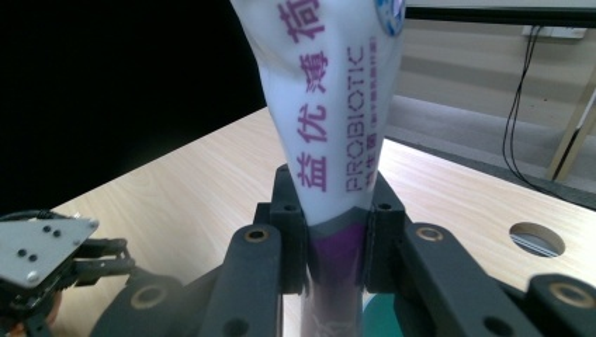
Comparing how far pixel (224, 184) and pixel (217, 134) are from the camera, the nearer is pixel (224, 184).
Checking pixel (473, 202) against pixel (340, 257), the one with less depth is pixel (340, 257).
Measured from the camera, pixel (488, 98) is 130.8 cm away.
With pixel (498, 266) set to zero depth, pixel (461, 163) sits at 116.5 cm.
